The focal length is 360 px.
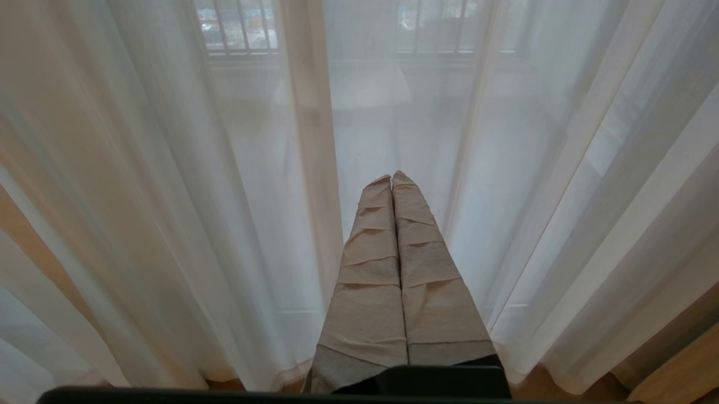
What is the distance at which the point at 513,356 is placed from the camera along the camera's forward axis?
0.97m

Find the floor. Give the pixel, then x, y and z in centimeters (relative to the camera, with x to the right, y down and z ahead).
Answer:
(605, 388), at (68.0, 51.6, 99.4)

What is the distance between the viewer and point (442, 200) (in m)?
0.61

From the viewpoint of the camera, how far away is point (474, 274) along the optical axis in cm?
71.6

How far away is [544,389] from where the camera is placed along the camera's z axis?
1.01 metres
